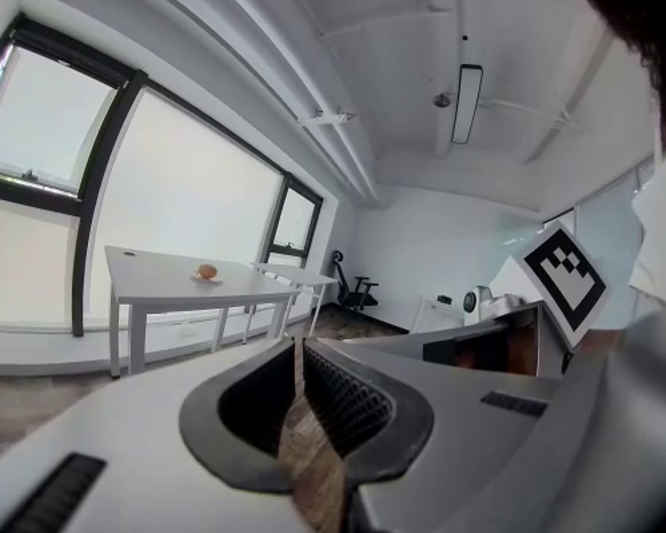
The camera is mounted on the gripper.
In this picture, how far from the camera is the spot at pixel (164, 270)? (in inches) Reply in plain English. The spot at pixel (164, 270) has a depth from the camera of 26.2 inches.
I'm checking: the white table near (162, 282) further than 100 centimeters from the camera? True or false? false
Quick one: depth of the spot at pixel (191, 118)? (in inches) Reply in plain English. From the viewpoint of this photo, the spot at pixel (191, 118) is 38.3 inches away.
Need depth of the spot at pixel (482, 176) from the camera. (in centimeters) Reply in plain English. From the viewpoint of this photo, the spot at pixel (482, 176) is 291.5 centimeters away.
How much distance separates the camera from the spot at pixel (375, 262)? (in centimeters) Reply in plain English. Along the camera's viewing axis, the spot at pixel (375, 262) is 350.6 centimeters out.
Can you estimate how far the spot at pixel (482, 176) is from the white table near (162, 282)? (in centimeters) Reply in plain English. Going straight from the white table near (162, 282) to the spot at pixel (482, 176) covers 426.3 centimeters.
